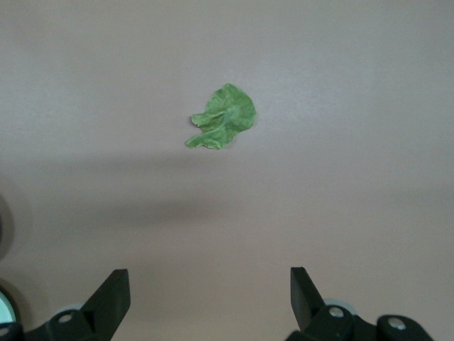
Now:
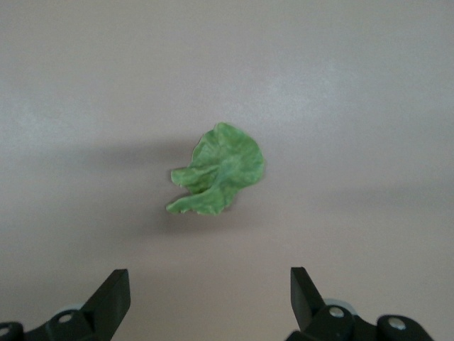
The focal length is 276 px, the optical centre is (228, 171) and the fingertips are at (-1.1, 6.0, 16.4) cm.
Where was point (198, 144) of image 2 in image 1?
[211, 98]
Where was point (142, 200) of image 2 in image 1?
[169, 137]
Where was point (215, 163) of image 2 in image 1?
[222, 110]
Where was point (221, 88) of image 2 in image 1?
[228, 59]
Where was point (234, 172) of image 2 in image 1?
[235, 117]
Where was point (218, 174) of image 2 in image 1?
[224, 117]
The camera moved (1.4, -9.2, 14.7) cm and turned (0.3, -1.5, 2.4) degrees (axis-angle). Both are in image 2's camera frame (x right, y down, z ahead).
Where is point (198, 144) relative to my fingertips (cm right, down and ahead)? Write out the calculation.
In image 1: (211, 98)
Lens distortion: small
With the camera's turn undone = (211, 98) rotated by (-0.3, 1.5, -2.4) degrees = (215, 100)
Disparity in y = 100 - 144 = -44 px
Pixels from centre = 100 - 171 = -71 px
Depth = (focal length * move down - pixels from centre * move ahead) / disparity = (276 * (-9.2) - (-71) * 14.7) / (-44) = (-2539.2 - (-1043.7)) / (-44) = -1495.5 / (-44) = 34.0 cm
Right of the camera = (x - centre x) * depth / focal length = (198 - 228) * 34.0 / 276 = -3.7 cm
Down from the camera = (y - centre y) * depth / focal length = (144 - 171) * 34.0 / 276 = -3.3 cm
Offset = (right, down, depth) - fingertips = (-3.7, -3.3, 34.0) - (-1.1, 6.0, 16.4) = (-2.6, -9.3, 17.6) cm
Between the fingers? no
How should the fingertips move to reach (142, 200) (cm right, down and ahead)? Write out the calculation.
In image 1: (169, 137)
Lens distortion: small
With the camera's turn undone = (169, 137) rotated by (-0.3, 1.5, -2.4) degrees = (175, 141)
Disparity in y = 141 - 200 = -59 px
Pixels from centre = 141 - 171 = -30 px
Depth = (focal length * move down - pixels from centre * move ahead) / disparity = (276 * (-9.2) - (-30) * 14.7) / (-59) = (-2539.2 - (-441)) / (-59) = -2098.2 / (-59) = 35.6 cm
Right of the camera = (x - centre x) * depth / focal length = (142 - 228) * 35.6 / 276 = -11.1 cm
Down from the camera = (y - centre y) * depth / focal length = (200 - 171) * 35.6 / 276 = 3.7 cm
Offset = (right, down, depth) - fingertips = (-11.1, 3.7, 35.6) - (-1.1, 6.0, 16.4) = (-10.0, -2.3, 19.2) cm
Between the fingers? no
